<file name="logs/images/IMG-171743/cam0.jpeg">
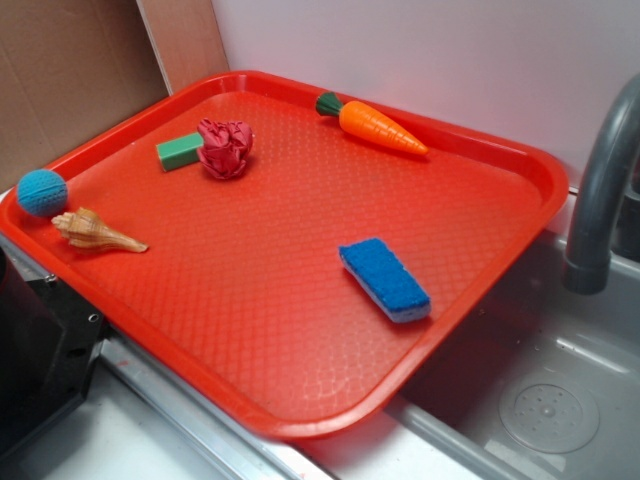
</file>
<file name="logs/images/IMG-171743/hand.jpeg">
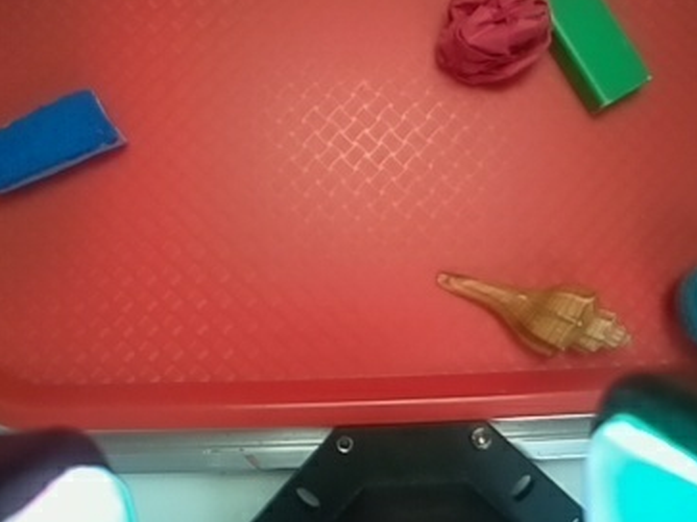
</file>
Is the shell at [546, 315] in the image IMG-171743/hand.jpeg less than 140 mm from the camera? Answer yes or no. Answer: no
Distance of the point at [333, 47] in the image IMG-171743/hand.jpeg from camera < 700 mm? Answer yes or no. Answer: yes
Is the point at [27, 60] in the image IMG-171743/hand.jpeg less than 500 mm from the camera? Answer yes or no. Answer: yes
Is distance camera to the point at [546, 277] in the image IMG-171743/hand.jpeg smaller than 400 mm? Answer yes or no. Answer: yes
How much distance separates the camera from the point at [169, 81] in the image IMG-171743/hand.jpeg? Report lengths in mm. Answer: 298 mm
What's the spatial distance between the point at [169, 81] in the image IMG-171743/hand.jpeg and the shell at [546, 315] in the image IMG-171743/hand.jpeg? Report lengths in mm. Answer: 203 mm
